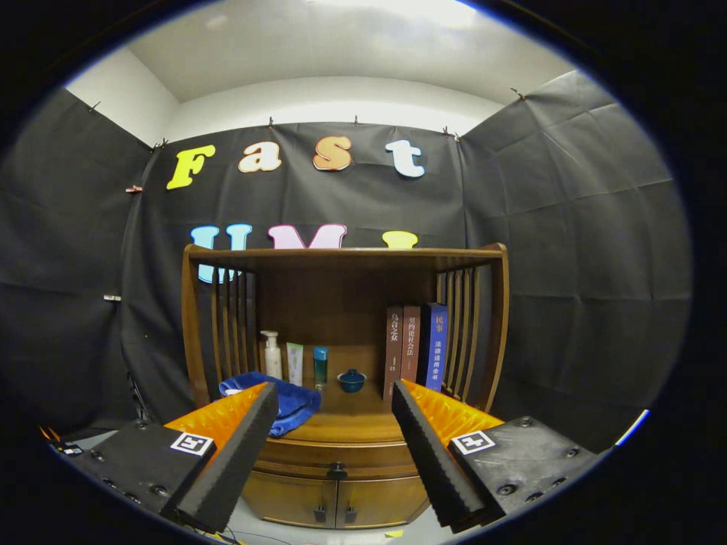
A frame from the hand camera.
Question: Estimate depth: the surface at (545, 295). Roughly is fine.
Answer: About 0.72 metres.

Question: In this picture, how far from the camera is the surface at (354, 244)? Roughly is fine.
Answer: About 1.05 metres.

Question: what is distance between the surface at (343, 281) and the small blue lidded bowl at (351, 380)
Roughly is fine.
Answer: About 0.31 metres.

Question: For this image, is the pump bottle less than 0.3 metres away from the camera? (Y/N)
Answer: N.

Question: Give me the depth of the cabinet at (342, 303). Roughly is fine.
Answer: About 0.70 metres.

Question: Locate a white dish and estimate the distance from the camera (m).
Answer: Not visible.

